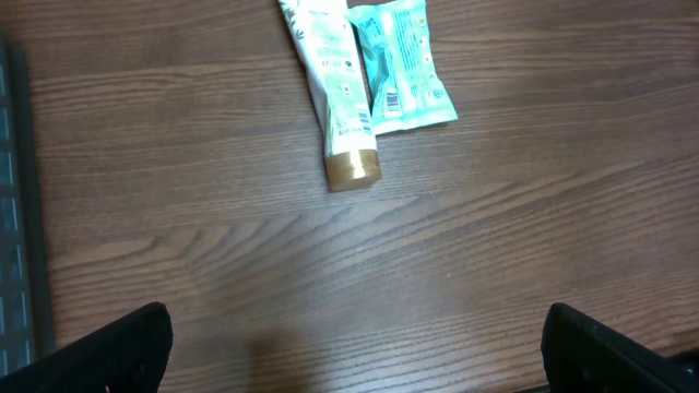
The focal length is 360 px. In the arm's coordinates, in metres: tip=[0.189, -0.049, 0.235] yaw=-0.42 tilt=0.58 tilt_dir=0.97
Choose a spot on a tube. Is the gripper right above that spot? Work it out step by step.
Tube: pixel (321, 32)
Spot straight below the gripper: (318, 262)
Offset right in the image ≈ -0.003 m
Offset up in the image ≈ 0.212 m
Image right, in the arm's axes = (cos(yaw), sin(yaw)) = (cos(-0.42), sin(-0.42)) = (0.913, -0.408)
Image up, in the arm's axes = (-sin(yaw), cos(yaw)) = (0.408, 0.913)
Move = offset right × image right + offset up × image up = -0.003 × (0.913, -0.408) + 0.212 × (0.408, 0.913) = (0.084, 0.195) m
New position = tip + move = (0.189, -0.049) + (0.084, 0.195) = (0.273, 0.146) m
Distance to move = √(0.084² + 0.195²) = 0.212 m
Lined up (within 0.02 m)? 0.212 ≥ 0.02, so no
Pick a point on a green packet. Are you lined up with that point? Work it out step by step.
Green packet: pixel (413, 105)
Spot straight below the gripper: (318, 262)
Offset right in the image ≈ 0.087 m
Offset up in the image ≈ 0.151 m
Image right, in the arm's axes = (cos(yaw), sin(yaw)) = (cos(-0.42), sin(-0.42)) = (0.913, -0.408)
Image up, in the arm's axes = (-sin(yaw), cos(yaw)) = (0.408, 0.913)
Move = offset right × image right + offset up × image up = 0.087 × (0.913, -0.408) + 0.151 × (0.408, 0.913) = (0.141, 0.102) m
New position = tip + move = (0.189, -0.049) + (0.141, 0.102) = (0.330, 0.053) m
Distance to move = √(0.141² + 0.102²) = 0.174 m
Lined up (within 0.02 m)? 0.174 ≥ 0.02, so no
